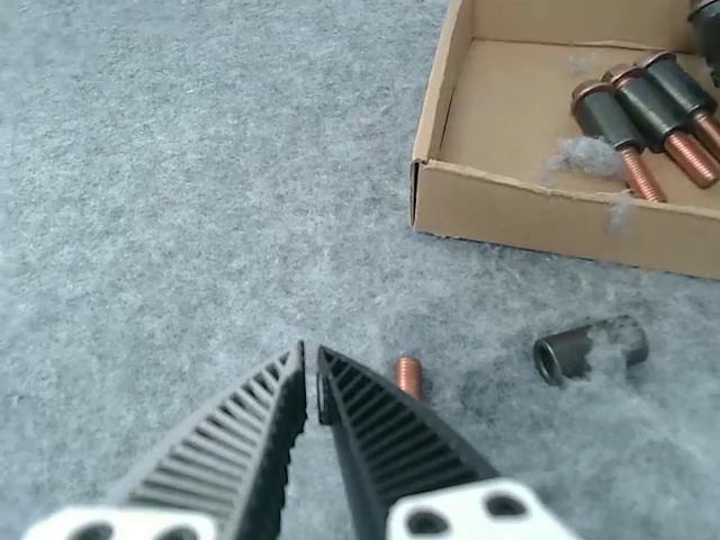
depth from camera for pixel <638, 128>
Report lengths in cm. Approx. 23.0 centimeters
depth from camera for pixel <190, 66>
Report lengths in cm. Approx. 30.3 centimeters
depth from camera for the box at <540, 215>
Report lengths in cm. Approx. 18.3 centimeters
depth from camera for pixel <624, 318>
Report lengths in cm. Approx. 17.7 centimeters
